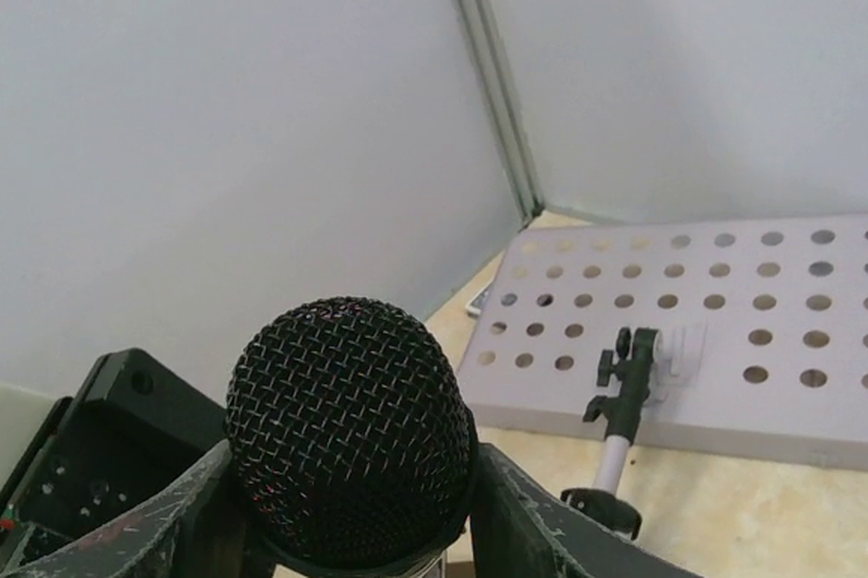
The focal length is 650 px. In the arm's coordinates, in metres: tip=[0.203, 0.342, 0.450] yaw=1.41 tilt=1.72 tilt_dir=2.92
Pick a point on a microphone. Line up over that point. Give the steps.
Microphone: at (350, 434)
Going straight down, the gripper lands at: (363, 454)
Error right in the picture ~ 0.008 m
Error up in the picture ~ -0.019 m (measured in the arm's xy plane; from this camera angle, the point appears above the landing spot)
Picture right, in the arm's axes = (cos(yaw), sin(yaw)) = (cos(1.41), sin(1.41)) = (0.160, 0.987)
Picture up, in the arm's axes = (-sin(yaw), cos(yaw)) = (-0.987, 0.160)
Move = error right * picture right + error up * picture up = 0.008 * (0.160, 0.987) + (-0.019) * (-0.987, 0.160) = (0.020, 0.005) m
Target = tip + move = (0.203, 0.342) + (0.020, 0.005) = (0.223, 0.347) m
Distance to move = sqrt(0.020**2 + 0.005**2) = 0.021 m
Lined up before moving (within 0.02 m)? 0.021 >= 0.02, so no
